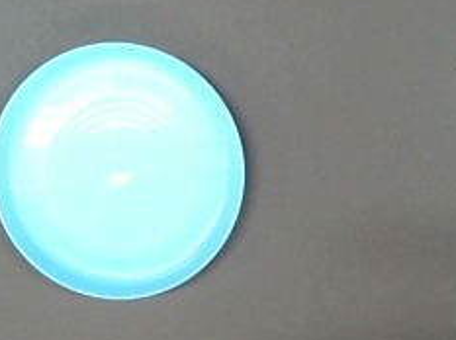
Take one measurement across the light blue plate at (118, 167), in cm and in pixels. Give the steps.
Actual size ≈ 18.5 cm
Opposite edges: (117, 43), (117, 297)
Apparent size = 297 - 43 = 254 px
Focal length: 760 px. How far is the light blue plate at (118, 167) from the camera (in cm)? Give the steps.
Depth = focal length * actual size / apparent size = 760 * 18.5 / 254 = 55.4 cm
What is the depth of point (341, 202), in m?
0.571
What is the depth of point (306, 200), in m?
0.572
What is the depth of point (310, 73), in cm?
55.8
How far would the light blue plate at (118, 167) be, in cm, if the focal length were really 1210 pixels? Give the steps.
Depth = focal length * actual size / apparent size = 1210 * 18.5 / 254 = 88.1 cm
